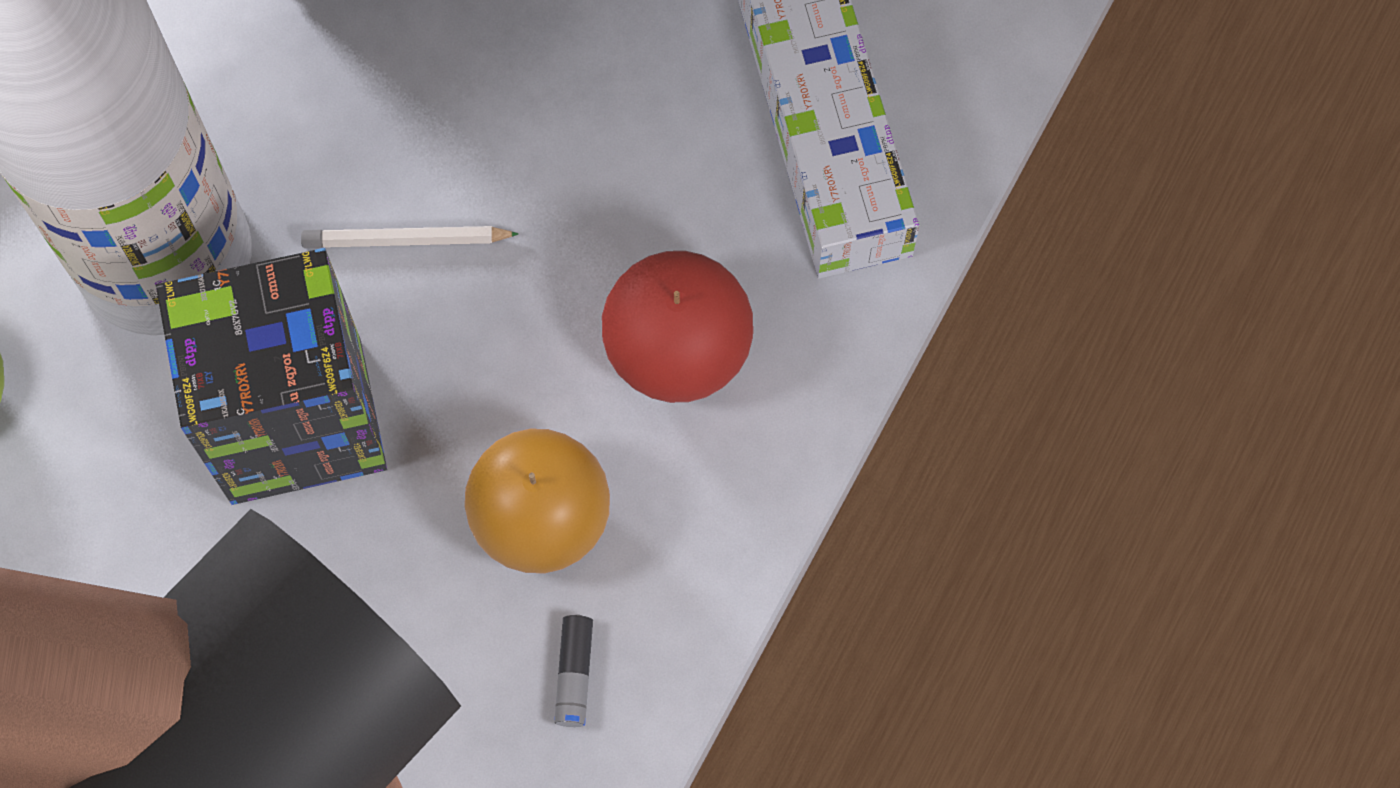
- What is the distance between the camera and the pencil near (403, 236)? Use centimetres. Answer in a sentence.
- Seen from the camera, the pencil near (403, 236) lies at a depth of 118.1 cm.
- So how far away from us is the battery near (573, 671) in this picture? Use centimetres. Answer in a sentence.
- The camera is separated from the battery near (573, 671) by 110.5 cm.
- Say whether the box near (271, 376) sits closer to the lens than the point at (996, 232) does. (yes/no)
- yes
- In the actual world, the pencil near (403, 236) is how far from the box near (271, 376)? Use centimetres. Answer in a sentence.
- distance from the pencil near (403, 236) to the box near (271, 376) is roughly 16.3 cm
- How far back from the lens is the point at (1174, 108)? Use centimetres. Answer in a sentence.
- The camera sees the point at (1174, 108) at a depth of 215.8 cm.
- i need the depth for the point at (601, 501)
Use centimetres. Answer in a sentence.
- From the lens, the point at (601, 501) is about 109.9 cm away.
